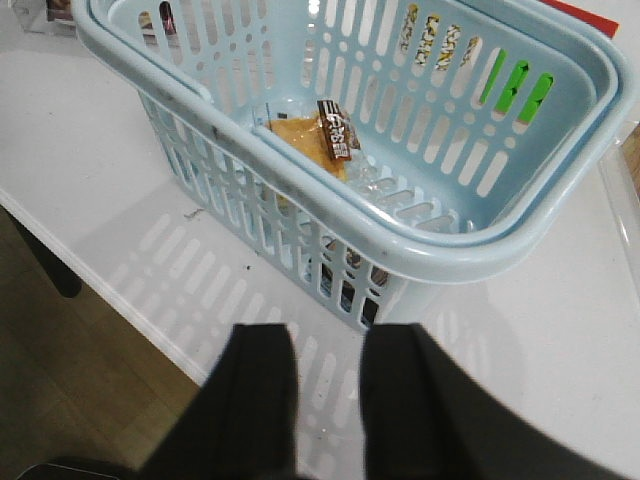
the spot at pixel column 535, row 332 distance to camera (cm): 40
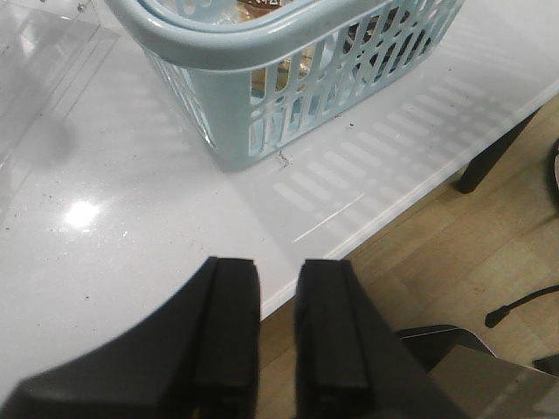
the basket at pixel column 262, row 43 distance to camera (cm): 21
